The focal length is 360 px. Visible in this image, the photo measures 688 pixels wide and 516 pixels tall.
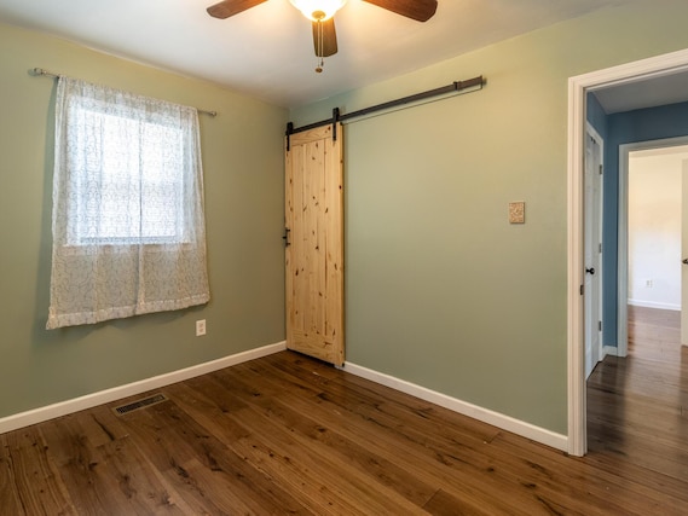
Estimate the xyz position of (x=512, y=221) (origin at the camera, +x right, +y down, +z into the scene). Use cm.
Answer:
(103, -22, 220)

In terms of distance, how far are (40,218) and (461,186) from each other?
8.92 feet

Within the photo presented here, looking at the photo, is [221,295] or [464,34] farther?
[221,295]

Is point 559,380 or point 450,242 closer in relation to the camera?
point 559,380

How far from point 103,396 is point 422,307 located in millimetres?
2376

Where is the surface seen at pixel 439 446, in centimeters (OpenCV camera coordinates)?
(55, 108, 205)

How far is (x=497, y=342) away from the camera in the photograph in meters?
2.29

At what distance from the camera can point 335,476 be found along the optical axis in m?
1.79

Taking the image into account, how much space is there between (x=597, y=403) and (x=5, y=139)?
4.26 meters

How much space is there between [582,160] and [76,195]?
120 inches

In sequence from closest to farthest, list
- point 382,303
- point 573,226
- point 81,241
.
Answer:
point 573,226 → point 81,241 → point 382,303

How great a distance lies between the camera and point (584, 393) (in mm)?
2006

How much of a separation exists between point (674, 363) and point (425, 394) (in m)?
2.53

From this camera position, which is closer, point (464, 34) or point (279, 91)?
point (464, 34)

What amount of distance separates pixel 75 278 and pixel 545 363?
3.00 m

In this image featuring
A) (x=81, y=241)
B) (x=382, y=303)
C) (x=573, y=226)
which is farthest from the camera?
(x=382, y=303)

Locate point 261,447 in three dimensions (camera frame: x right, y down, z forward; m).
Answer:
(-0.47, 1.09, 2.03)

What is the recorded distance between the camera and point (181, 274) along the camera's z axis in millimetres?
2835

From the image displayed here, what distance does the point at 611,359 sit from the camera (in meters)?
3.50

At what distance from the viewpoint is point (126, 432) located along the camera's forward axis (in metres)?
2.17

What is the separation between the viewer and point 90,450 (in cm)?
198

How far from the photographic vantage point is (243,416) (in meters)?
2.37

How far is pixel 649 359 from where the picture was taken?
344 centimetres
